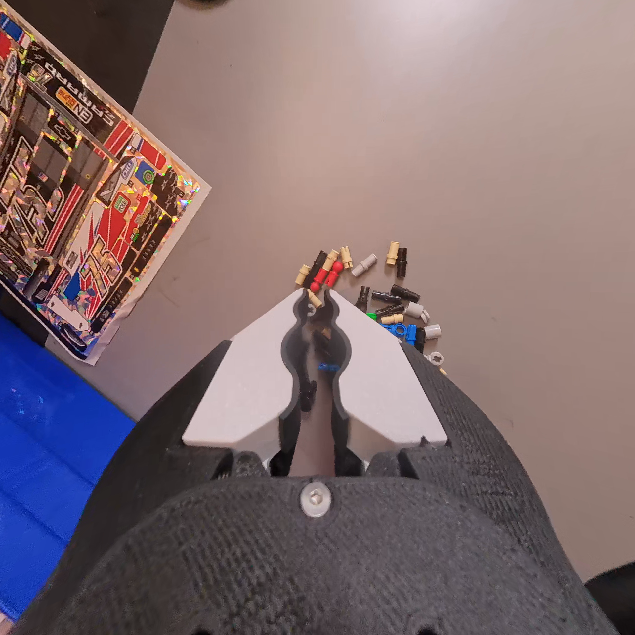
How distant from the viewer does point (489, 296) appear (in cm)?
14.6

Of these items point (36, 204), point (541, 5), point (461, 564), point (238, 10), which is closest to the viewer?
point (461, 564)

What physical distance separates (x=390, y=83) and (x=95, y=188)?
0.626 ft

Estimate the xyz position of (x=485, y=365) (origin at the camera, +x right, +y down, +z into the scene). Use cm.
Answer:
(9.7, 2.8, 15.4)

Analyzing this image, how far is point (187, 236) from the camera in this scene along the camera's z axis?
0.171 m

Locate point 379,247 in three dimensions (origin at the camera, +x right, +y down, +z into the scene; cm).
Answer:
(3.5, -4.0, 15.2)

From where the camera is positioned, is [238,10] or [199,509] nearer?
[199,509]

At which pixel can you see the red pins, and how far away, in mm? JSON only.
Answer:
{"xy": [326, 273], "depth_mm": 158}

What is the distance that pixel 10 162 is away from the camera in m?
0.183

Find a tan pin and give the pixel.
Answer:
[314,298]

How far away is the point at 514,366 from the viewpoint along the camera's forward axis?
0.495 ft

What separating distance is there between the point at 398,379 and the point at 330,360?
0.291ft

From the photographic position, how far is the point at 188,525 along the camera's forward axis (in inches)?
1.83

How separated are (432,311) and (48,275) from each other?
0.268 metres

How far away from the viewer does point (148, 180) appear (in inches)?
6.64

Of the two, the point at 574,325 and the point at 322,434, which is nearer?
the point at 574,325

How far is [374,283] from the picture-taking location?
15.6cm

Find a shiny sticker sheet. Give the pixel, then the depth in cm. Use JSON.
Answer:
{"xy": [79, 206], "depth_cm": 18.0}

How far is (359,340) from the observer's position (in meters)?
0.097

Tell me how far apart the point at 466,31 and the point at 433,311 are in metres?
0.135
